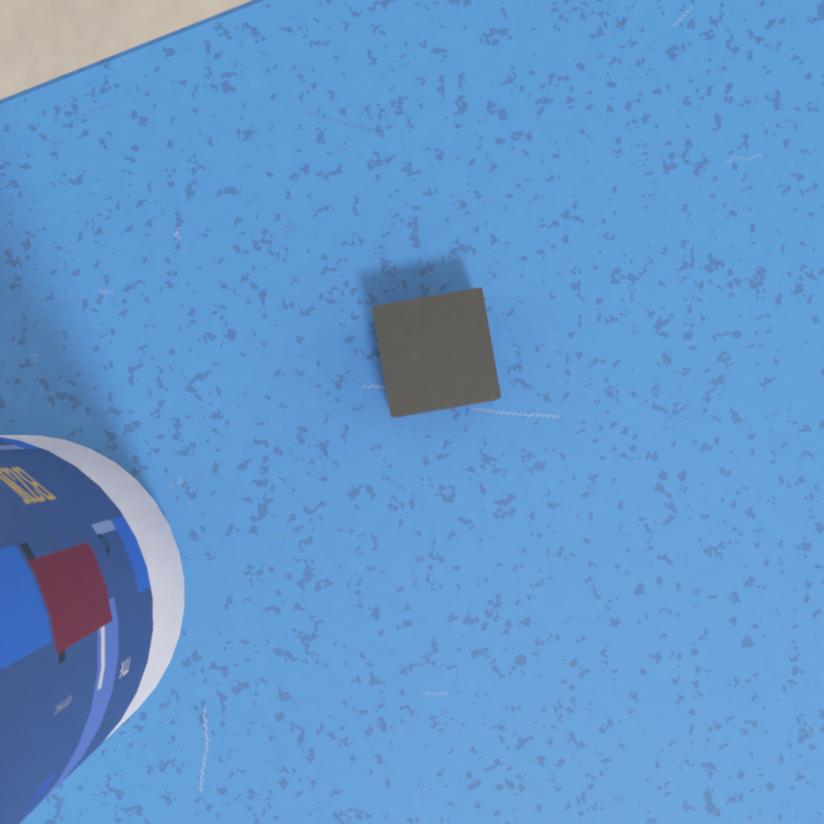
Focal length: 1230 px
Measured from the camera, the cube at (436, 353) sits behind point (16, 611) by 4.2 inches.
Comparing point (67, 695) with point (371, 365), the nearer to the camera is point (67, 695).
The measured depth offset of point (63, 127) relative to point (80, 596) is 4.0 inches.
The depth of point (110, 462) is 13.2 inches.
